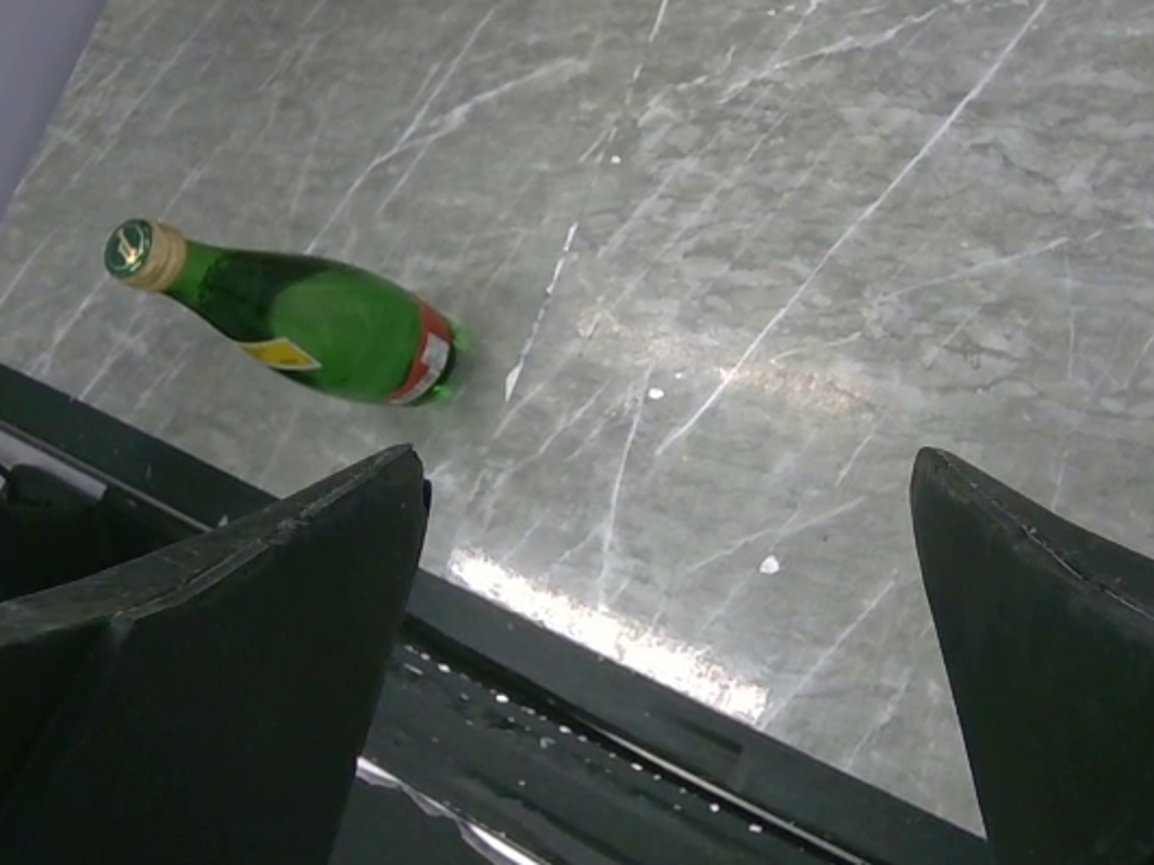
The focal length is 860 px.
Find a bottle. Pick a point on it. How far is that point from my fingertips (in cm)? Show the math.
Where the fingertips would meet: at (664, 469), depth ≈ 14.9 cm
Bottle: at (339, 330), depth ≈ 41.0 cm
Forward = object depth − fingertip depth = 41.0 − 14.9 = 26.1 cm
Right of the fingertips ≈ -16.6 cm
Down from the fingertips ≈ -3.5 cm
Straight-line distance = √(forward² + right² + down²) = √(26.1² + (-16.6)² + (-3.5)²) = 31.1 cm
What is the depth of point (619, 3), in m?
0.520
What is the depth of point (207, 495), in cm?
53.8
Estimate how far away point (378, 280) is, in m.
0.441
